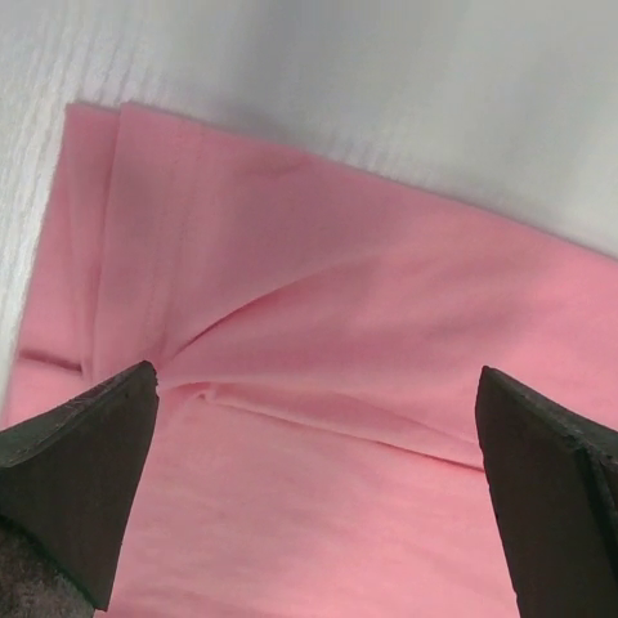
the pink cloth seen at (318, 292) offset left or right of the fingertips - Right by 0.1cm.
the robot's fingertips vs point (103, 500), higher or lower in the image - Higher.
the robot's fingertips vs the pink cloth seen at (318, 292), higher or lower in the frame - Lower.
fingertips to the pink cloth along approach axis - 4.7cm.
